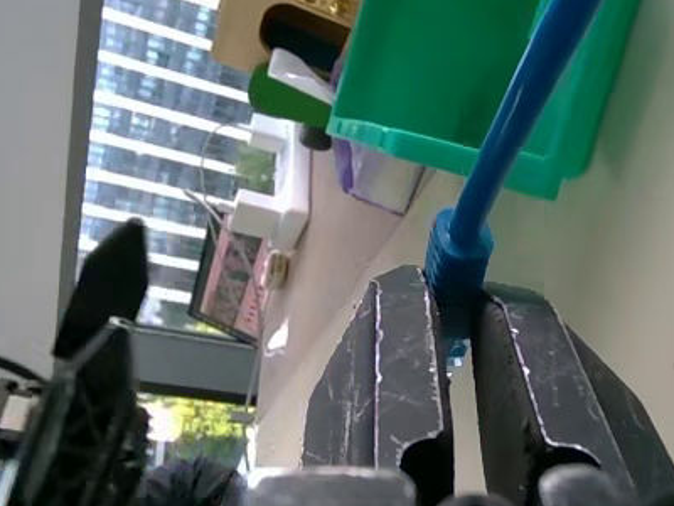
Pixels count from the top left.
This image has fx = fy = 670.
Is the camera more than 4 in away from pixel 595,184?
A) Yes B) No
A)
Estimate depth: pixel 270,105.
A) 9.0 in B) 19.0 in
B)
What's the as-the-crow-flies distance from pixel 393,34 to pixel 354,250?
A) 9.3 in B) 4.3 in C) 44.1 in D) 20.3 in
A)
